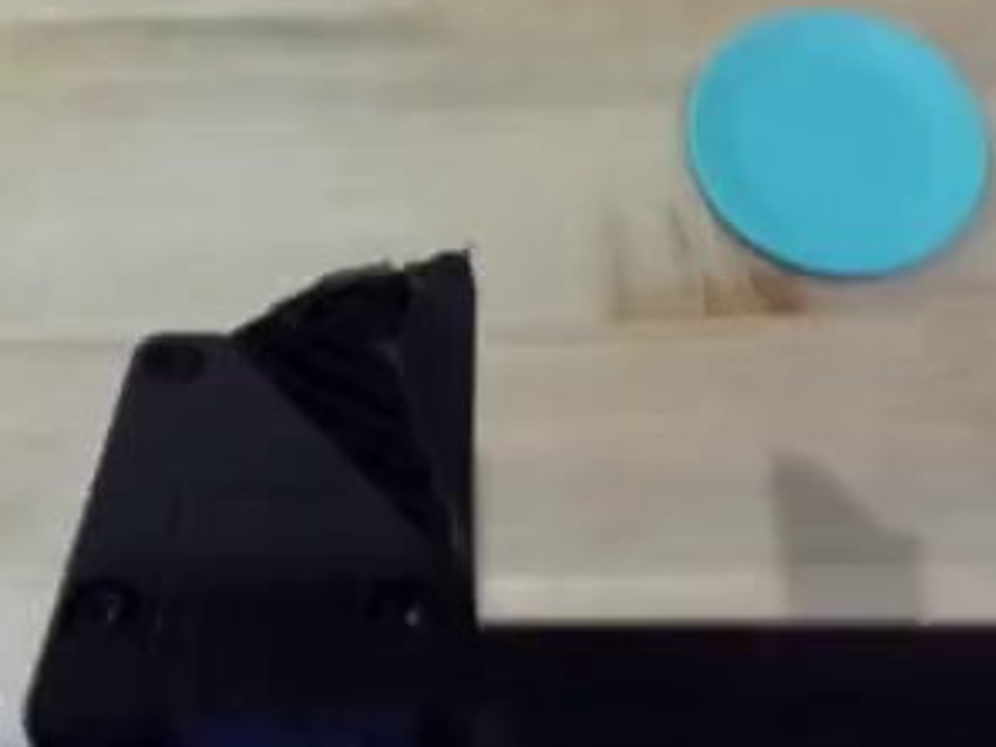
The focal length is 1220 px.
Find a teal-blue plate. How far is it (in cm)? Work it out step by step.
Location: (839, 159)
Edge pixels: (688, 143), (987, 143)
Apparent size = 987 − 688 = 299 px
True size ≈ 11.5 cm
Depth = focal length × true size ÷ apparent size = 1220 × 11.5 ÷ 299 = 46.9 cm
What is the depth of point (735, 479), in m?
0.433
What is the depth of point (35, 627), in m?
0.417
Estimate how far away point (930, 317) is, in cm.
45.5
